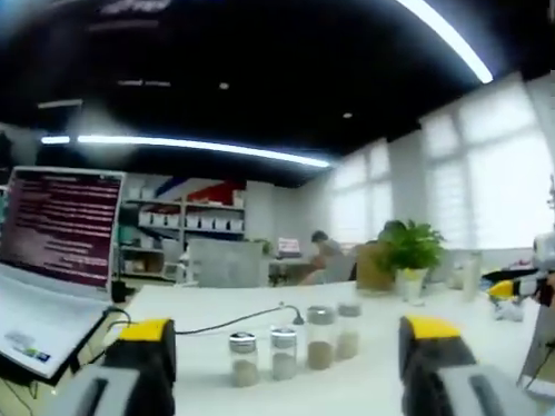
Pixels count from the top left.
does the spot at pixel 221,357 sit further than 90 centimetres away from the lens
no
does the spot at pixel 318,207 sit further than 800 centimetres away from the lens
no
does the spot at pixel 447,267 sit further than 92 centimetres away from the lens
yes
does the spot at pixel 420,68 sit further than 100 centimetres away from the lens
yes
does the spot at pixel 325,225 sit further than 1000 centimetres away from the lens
no
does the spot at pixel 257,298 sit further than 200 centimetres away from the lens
no
